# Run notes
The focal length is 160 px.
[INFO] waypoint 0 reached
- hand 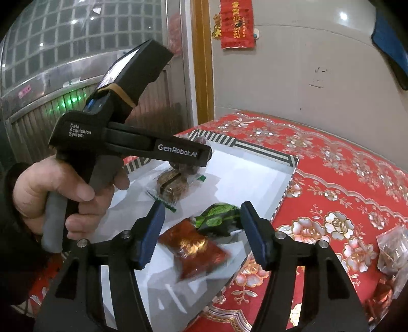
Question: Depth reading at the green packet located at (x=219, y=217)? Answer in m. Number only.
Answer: 0.147

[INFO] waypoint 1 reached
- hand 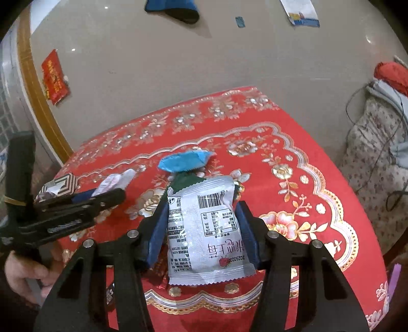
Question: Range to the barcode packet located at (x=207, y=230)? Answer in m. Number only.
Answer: 0.101

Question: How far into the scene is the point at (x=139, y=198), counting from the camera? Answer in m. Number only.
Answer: 0.221

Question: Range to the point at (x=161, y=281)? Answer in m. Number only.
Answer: 0.121

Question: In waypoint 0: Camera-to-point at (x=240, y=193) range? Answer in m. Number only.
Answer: 0.222

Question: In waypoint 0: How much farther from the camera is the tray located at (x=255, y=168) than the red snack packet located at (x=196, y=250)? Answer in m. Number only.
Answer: 0.141

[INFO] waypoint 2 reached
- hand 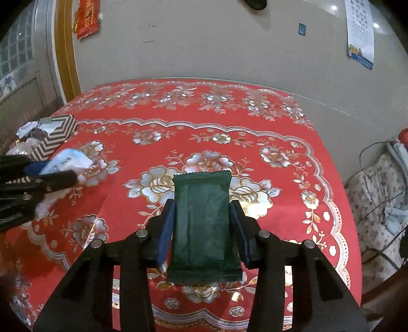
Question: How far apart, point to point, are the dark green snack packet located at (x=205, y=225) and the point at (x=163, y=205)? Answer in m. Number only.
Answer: 0.064

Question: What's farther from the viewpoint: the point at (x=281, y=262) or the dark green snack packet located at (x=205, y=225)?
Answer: dark green snack packet located at (x=205, y=225)

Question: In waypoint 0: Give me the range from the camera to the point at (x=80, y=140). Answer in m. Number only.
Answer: 0.073

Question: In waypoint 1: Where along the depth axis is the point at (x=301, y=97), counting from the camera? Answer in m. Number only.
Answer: 0.550

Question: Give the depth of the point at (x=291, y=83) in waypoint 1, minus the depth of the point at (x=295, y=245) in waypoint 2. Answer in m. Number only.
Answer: 0.446

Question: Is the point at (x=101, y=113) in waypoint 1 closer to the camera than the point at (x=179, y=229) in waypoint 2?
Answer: no

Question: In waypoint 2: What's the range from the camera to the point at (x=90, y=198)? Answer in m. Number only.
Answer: 0.154

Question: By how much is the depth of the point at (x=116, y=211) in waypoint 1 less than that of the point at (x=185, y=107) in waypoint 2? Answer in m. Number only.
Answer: 0.103

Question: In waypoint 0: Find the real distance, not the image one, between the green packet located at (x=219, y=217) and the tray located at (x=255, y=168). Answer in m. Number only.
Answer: 0.149

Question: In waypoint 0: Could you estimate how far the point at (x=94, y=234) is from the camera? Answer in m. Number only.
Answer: 0.163

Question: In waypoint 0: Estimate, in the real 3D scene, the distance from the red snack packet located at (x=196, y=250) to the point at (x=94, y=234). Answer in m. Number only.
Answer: 0.147

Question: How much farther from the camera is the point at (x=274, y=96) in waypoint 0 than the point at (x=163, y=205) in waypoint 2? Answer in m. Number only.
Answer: 0.377

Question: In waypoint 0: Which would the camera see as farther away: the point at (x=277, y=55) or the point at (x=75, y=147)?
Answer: point at (x=277, y=55)

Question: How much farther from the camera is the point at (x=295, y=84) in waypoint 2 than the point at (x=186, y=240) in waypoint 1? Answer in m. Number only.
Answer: 0.348

